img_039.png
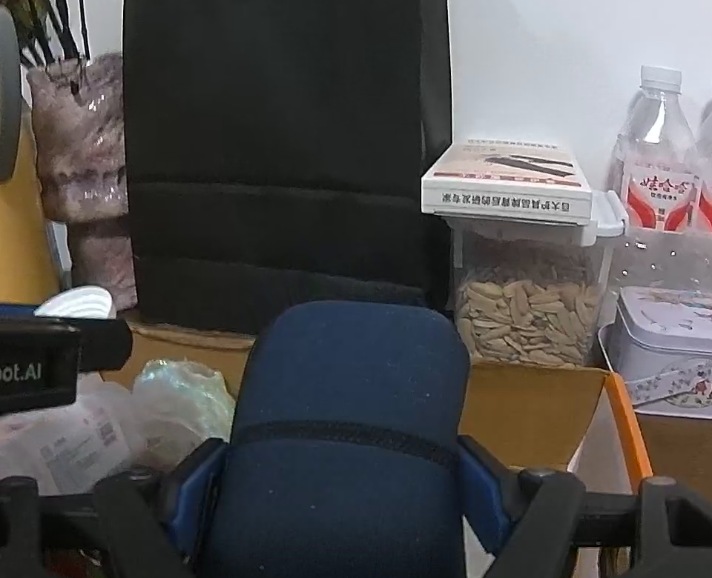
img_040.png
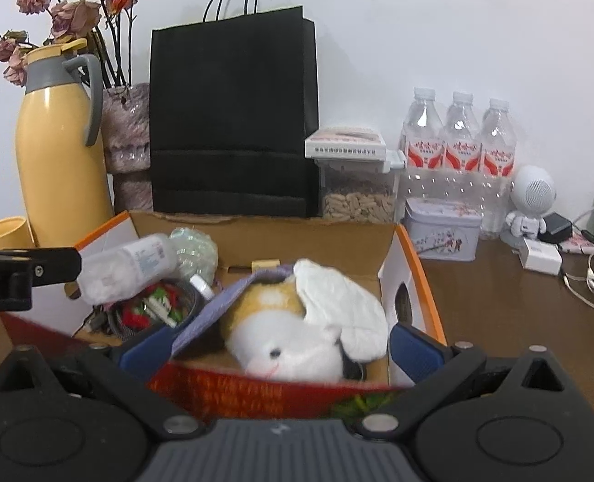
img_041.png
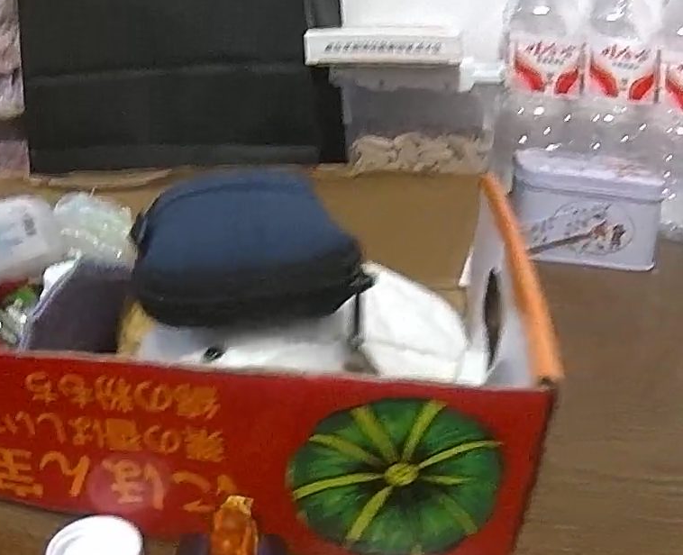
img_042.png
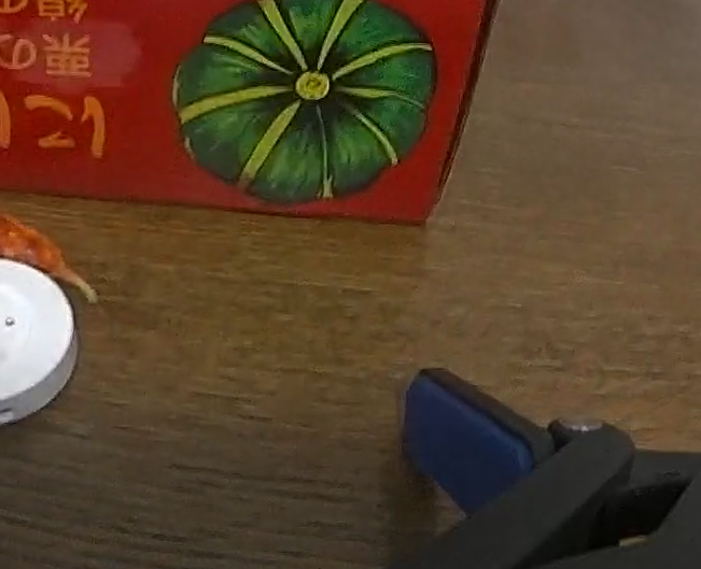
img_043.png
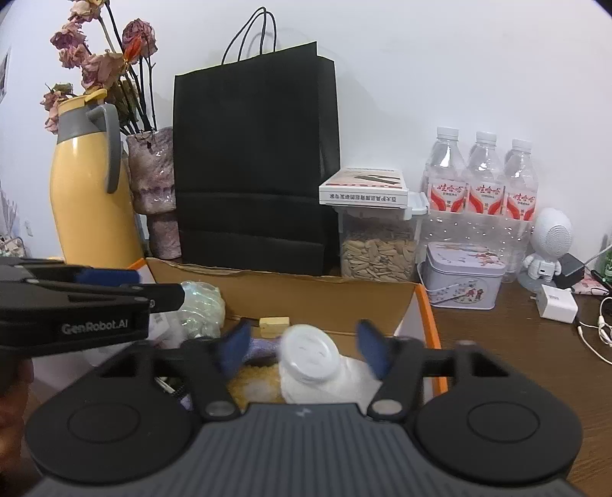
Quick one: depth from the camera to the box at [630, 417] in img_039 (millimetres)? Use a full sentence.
Measured from the camera, the box at [630, 417] in img_039 is 215 millimetres away.
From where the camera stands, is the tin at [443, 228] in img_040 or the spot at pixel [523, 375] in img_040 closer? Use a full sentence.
In the comparison between the tin at [443, 228] in img_040 and the spot at pixel [523, 375] in img_040, the closer to the camera is the spot at pixel [523, 375] in img_040.
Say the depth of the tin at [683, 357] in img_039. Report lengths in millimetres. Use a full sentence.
The camera is separated from the tin at [683, 357] in img_039 by 310 millimetres.
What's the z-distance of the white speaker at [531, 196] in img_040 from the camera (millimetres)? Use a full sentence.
The range from the camera to the white speaker at [531, 196] in img_040 is 436 millimetres.
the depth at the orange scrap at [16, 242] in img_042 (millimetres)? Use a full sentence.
The range from the camera to the orange scrap at [16, 242] in img_042 is 168 millimetres.
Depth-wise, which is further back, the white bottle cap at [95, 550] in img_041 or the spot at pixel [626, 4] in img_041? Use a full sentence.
Of the white bottle cap at [95, 550] in img_041 and the spot at pixel [626, 4] in img_041, the camera is farther from the spot at pixel [626, 4] in img_041.
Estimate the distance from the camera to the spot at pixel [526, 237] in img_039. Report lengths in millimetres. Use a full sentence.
From the lens, the spot at pixel [526, 237] in img_039 is about 321 millimetres away.
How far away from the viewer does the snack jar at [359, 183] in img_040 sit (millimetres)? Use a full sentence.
In camera coordinates, the snack jar at [359, 183] in img_040 has a depth of 438 millimetres.
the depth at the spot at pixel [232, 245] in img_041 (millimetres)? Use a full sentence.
The distance between the camera and the spot at pixel [232, 245] in img_041 comes out to 196 millimetres.
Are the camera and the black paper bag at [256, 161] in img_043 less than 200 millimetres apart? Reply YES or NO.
NO
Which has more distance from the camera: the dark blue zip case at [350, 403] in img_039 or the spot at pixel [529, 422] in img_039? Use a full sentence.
Between the spot at pixel [529, 422] in img_039 and the dark blue zip case at [350, 403] in img_039, the one lying at greater depth is the spot at pixel [529, 422] in img_039.
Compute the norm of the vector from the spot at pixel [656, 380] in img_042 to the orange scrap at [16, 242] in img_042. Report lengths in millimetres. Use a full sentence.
The orange scrap at [16, 242] in img_042 lies at a distance from the spot at pixel [656, 380] in img_042 of about 154 millimetres.
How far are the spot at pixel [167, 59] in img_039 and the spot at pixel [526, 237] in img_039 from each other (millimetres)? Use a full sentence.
Measured point to point, the spot at pixel [167, 59] in img_039 and the spot at pixel [526, 237] in img_039 are 294 millimetres apart.
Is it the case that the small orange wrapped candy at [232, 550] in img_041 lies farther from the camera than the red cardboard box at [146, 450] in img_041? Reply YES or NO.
NO
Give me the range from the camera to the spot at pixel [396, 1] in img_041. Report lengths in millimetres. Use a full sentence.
The distance between the camera and the spot at pixel [396, 1] in img_041 comes out to 539 millimetres.
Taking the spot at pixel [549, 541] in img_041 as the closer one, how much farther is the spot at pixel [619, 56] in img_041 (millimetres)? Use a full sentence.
Relative to the camera, the spot at pixel [619, 56] in img_041 is deeper than the spot at pixel [549, 541] in img_041 by 263 millimetres.
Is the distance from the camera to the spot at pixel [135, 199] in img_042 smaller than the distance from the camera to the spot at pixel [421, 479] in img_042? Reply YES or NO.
NO
